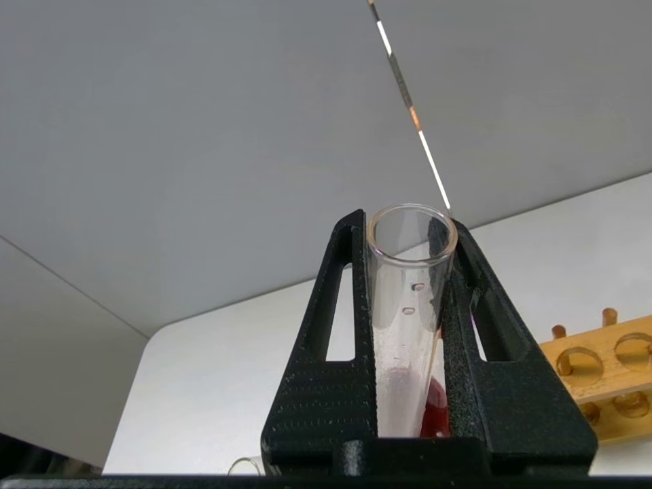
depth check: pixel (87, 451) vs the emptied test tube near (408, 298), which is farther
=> Pixel (87, 451)
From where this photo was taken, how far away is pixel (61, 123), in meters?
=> 0.366 m
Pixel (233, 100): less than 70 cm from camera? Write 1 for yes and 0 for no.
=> 1
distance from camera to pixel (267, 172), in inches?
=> 15.5 in
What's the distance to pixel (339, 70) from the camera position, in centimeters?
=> 32.4 cm
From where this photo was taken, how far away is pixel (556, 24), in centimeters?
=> 29.1 cm
